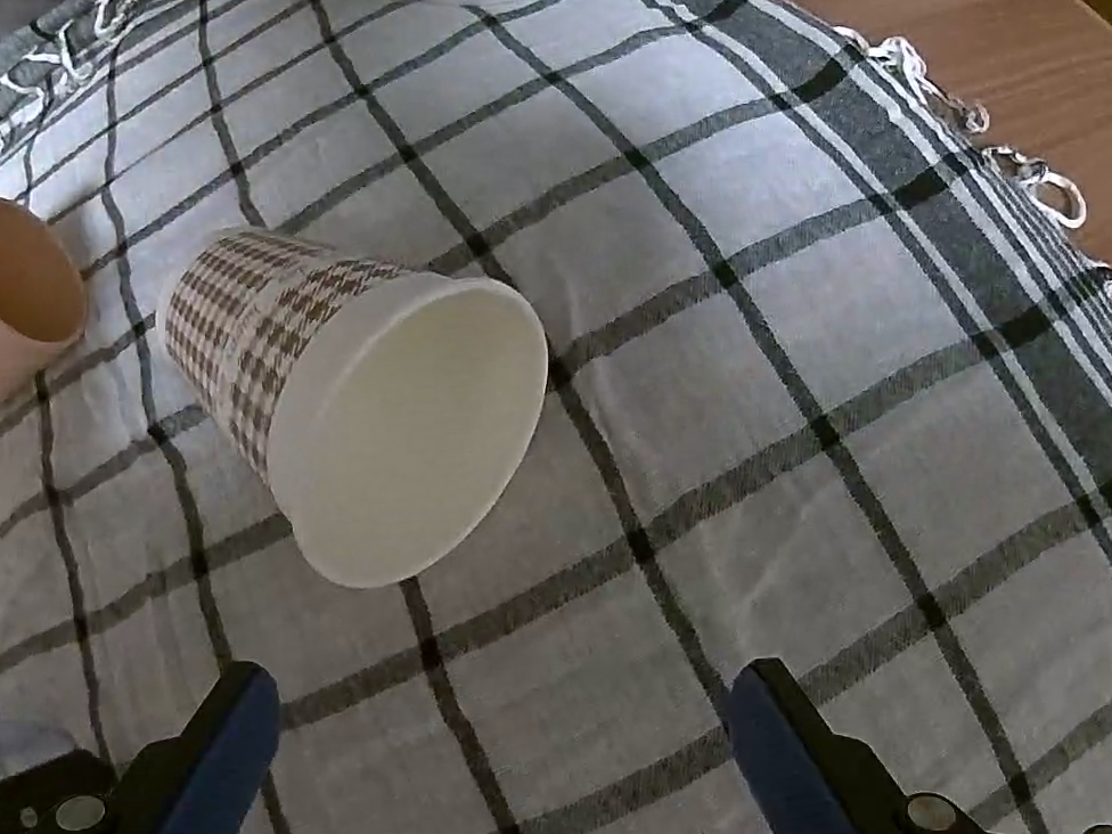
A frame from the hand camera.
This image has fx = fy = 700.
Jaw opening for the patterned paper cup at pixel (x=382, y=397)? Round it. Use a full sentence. The real-world width of the patterned paper cup at pixel (x=382, y=397) is close to 0.08 metres.
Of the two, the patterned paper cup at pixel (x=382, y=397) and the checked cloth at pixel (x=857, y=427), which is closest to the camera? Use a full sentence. Between the patterned paper cup at pixel (x=382, y=397) and the checked cloth at pixel (x=857, y=427), the one that comes first in depth is the patterned paper cup.
